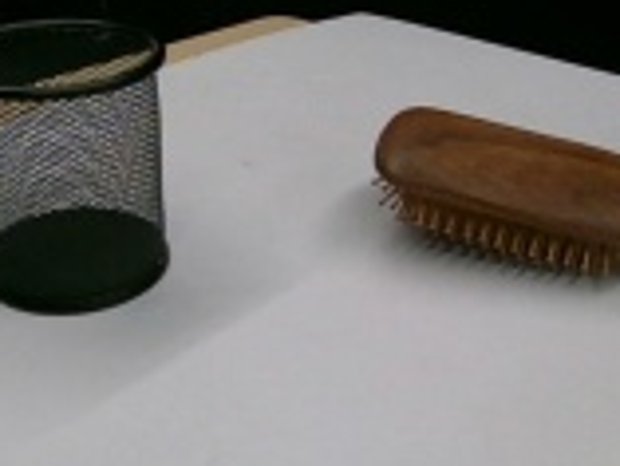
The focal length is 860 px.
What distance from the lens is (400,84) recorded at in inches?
23.78

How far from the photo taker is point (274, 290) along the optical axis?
1.221 feet

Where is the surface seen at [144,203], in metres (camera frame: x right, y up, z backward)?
(-0.068, 0.012, -0.350)

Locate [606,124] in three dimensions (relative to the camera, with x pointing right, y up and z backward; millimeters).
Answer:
(188, 69, -550)

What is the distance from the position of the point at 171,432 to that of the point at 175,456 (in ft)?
0.039

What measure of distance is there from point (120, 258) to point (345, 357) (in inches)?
3.99

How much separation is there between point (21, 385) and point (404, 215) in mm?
181

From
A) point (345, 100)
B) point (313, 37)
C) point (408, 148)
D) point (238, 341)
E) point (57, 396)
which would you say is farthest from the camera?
point (313, 37)

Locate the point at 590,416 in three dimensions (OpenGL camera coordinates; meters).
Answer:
(0.100, -0.066, -0.307)

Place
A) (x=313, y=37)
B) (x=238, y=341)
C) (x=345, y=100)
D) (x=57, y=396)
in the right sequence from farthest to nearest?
(x=313, y=37), (x=345, y=100), (x=238, y=341), (x=57, y=396)

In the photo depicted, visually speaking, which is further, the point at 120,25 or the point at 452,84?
the point at 452,84

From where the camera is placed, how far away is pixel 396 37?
69.7 cm

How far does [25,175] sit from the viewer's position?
1.043ft

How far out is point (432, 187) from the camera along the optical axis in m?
0.374

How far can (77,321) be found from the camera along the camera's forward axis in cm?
34.6

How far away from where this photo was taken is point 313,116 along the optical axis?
0.546 metres

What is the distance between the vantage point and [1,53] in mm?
355

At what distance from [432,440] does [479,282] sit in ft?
0.350

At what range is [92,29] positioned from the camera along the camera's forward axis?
0.371 m

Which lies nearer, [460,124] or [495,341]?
[495,341]

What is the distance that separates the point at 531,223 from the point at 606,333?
0.055 meters

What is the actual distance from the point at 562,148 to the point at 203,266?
173 mm
